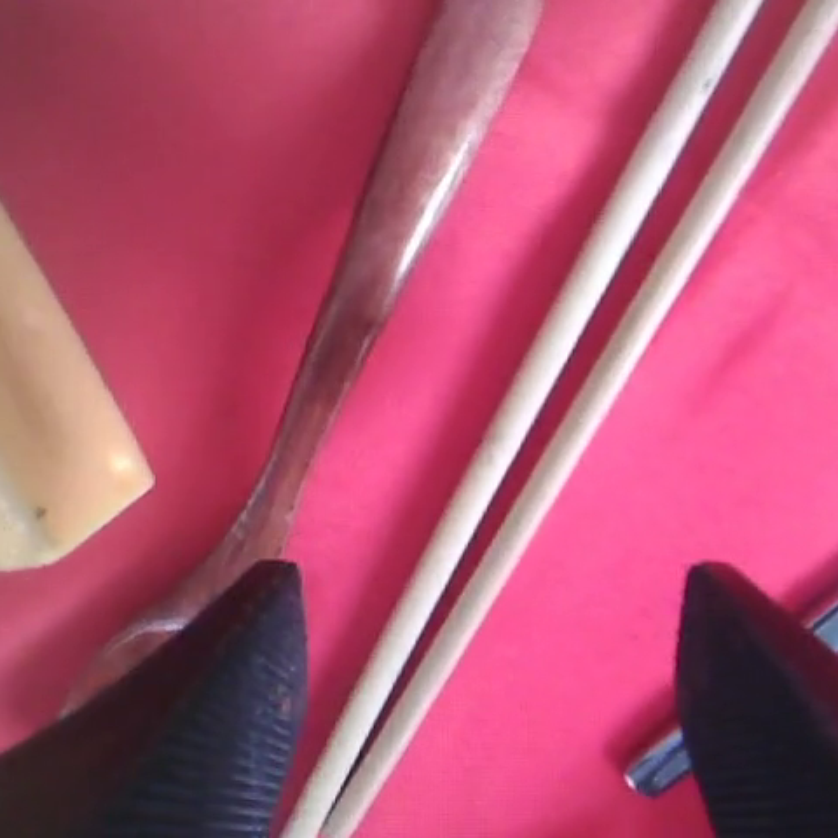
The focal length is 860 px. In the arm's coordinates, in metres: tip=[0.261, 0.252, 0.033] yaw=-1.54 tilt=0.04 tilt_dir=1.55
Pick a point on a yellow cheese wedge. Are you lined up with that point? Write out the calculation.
Yellow cheese wedge: at (41, 461)
Spot straight below the gripper: (503, 490)
Gap right in the picture ≈ -0.073 m
Gap up in the picture ≈ 0.013 m
Picture right, in the arm's axes = (cos(yaw), sin(yaw)) = (cos(-1.54), sin(-1.54)) = (0.031, -1.000)
Picture up, in the arm's axes = (-sin(yaw), cos(yaw)) = (1.000, 0.031)
Move = gap right × picture right + gap up × picture up = -0.073 × (0.031, -1.000) + 0.013 × (1.000, 0.031) = (0.011, 0.073) m
Goal = tip + move = (0.261, 0.252) + (0.011, 0.073) = (0.272, 0.325) m
Length of the move = √(0.011² + 0.073²) = 0.074 m
Lined up (within 0.02 m)? 0.074 ≥ 0.02, so no
